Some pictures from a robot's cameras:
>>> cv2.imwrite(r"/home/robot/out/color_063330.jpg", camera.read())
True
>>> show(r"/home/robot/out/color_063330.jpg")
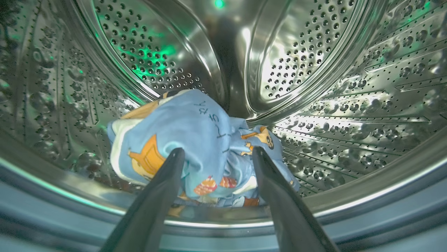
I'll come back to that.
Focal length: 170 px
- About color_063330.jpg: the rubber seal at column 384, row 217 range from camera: 11.6 centimeters
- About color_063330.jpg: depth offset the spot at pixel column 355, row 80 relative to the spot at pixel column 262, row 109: -10.3 centimeters
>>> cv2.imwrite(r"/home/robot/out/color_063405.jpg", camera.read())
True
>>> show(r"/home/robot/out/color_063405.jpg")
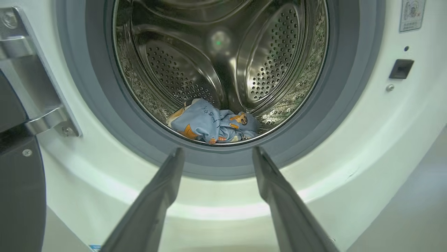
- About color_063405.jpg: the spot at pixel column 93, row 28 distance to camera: 16.0 centimeters
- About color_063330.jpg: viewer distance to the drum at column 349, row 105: 27.7 centimeters
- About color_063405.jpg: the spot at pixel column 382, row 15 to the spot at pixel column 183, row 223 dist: 36.8 centimeters
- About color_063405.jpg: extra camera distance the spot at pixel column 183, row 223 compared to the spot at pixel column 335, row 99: 7.5 centimeters
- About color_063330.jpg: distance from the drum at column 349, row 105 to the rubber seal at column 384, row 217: 20.8 centimeters
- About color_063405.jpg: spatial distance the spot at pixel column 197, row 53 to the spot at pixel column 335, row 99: 39.8 centimeters
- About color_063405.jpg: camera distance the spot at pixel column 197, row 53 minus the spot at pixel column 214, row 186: 22.9 centimeters
